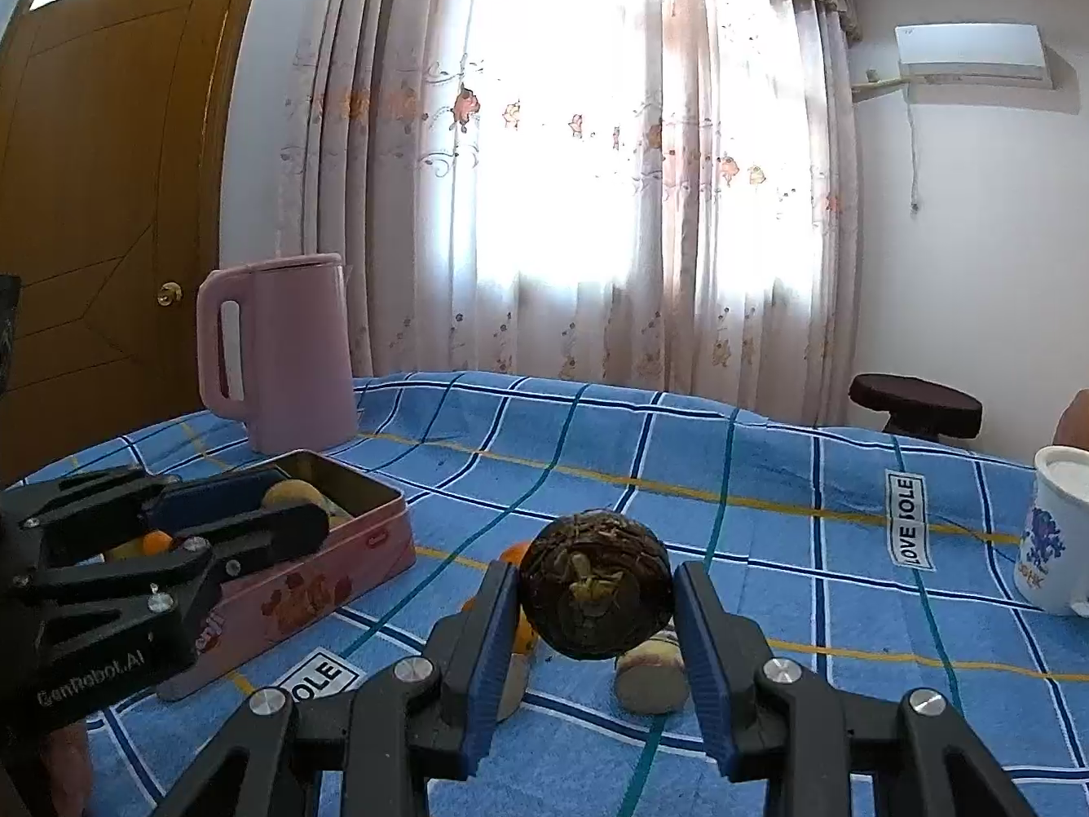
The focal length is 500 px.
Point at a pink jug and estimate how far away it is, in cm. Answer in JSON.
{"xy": [299, 404], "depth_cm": 47.2}
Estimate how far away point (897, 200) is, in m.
1.925
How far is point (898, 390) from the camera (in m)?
1.755
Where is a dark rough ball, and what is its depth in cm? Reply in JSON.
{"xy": [593, 576], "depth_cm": 10.7}
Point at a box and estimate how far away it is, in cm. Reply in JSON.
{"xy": [267, 606], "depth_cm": 21.2}
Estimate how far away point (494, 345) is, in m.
1.264
